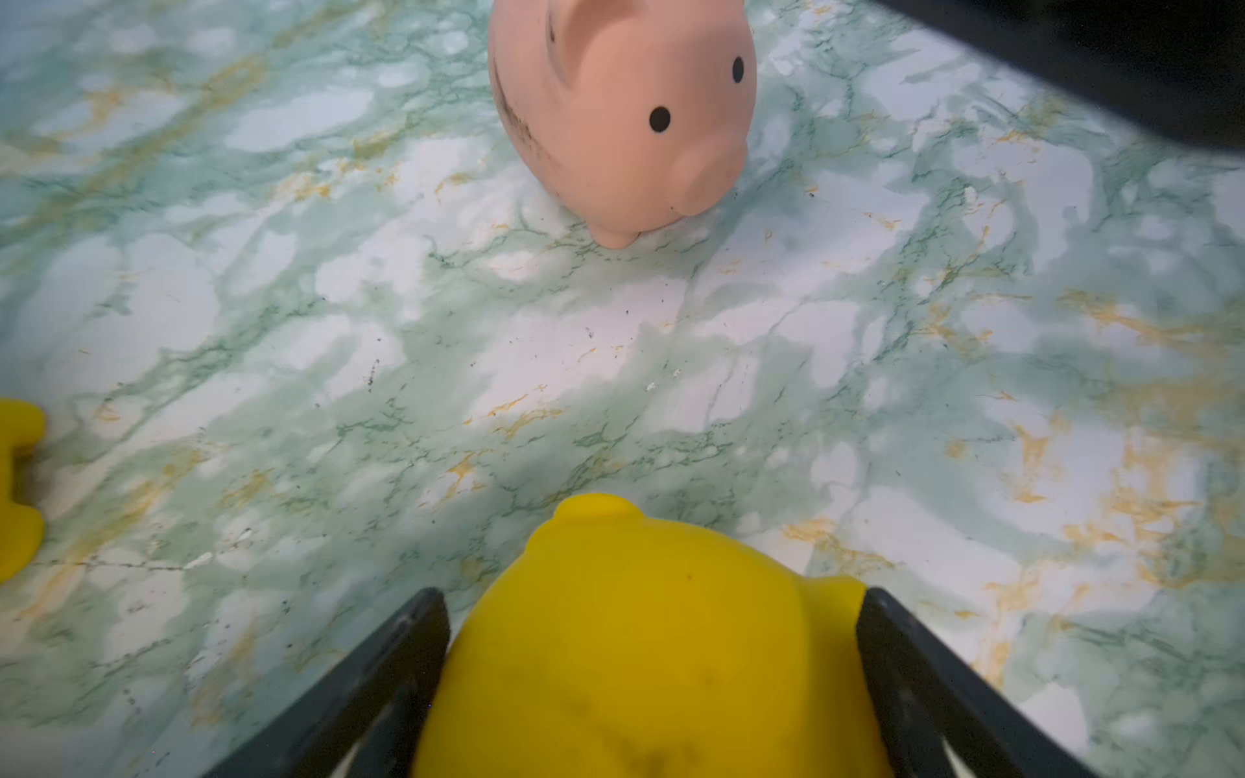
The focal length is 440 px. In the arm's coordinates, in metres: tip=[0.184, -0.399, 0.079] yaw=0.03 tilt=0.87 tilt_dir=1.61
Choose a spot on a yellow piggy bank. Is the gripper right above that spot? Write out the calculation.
Yellow piggy bank: at (647, 659)
Where the gripper would land: (643, 613)
Offset right in the image: about 0.001 m
Offset up in the image: about -0.004 m
Image right, in the arm's axes = (cos(yaw), sin(yaw)) = (cos(0.03), sin(0.03)) = (1.000, 0.030)
Image up, in the arm's axes = (-sin(yaw), cos(yaw)) = (-0.030, 1.000)
Move = offset right * image right + offset up * image up = 0.001 * (1.000, 0.030) + (-0.004) * (-0.030, 1.000) = (0.001, -0.004) m
Target = tip + move = (0.184, -0.399) + (0.001, -0.004) = (0.185, -0.403) m
Distance to move = sqrt(0.001^2 + (-0.004)^2) = 0.004 m
Lined up (within 0.02 m)? 0.004 < 0.02, so yes
